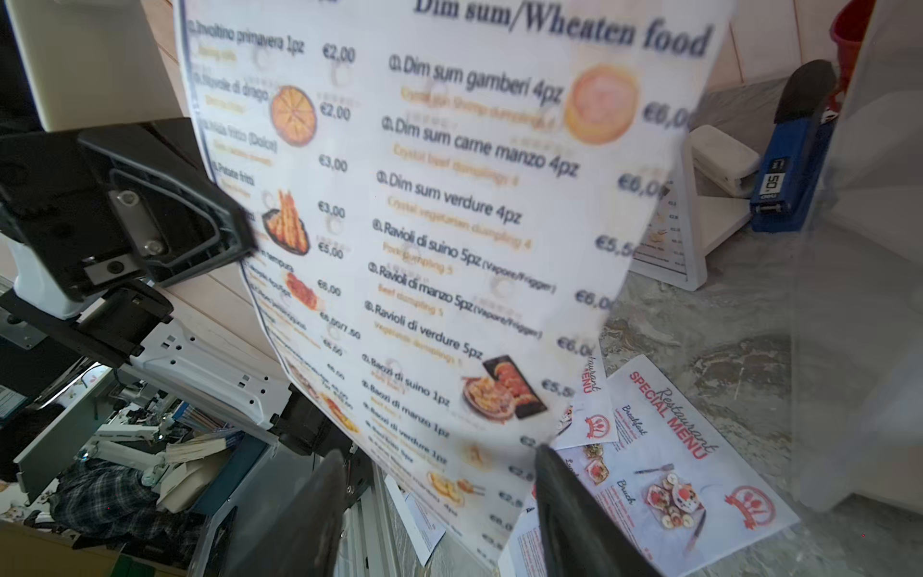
wrist image vertical delta from the tool axis to the DIM SUM INN menu at column 440, row 147 (cm; count up as positive) = 8
